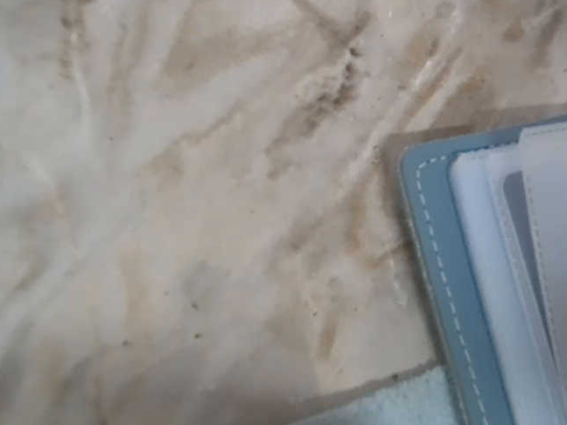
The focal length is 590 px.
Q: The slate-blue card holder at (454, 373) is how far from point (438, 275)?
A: Roughly 1.8 centimetres.
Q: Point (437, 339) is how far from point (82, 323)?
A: Roughly 6.5 centimetres.
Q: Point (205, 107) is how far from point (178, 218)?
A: Roughly 2.0 centimetres.
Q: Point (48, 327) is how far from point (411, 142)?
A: Roughly 7.5 centimetres.
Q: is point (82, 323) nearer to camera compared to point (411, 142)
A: Yes.
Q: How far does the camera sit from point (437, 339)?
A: Estimated at 11.6 centimetres.
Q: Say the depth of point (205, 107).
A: Roughly 11.3 centimetres from the viewpoint.
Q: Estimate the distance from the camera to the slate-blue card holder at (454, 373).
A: 11.1 centimetres or so.
